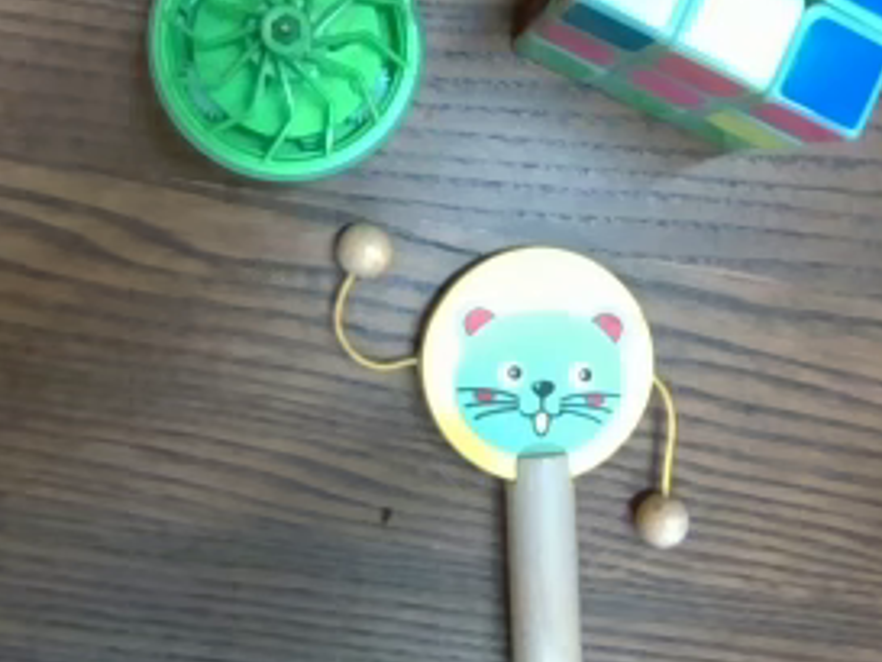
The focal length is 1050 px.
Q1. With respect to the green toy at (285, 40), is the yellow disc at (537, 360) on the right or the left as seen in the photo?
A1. right

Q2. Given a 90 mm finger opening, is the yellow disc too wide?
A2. No

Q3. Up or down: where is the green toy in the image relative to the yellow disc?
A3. up

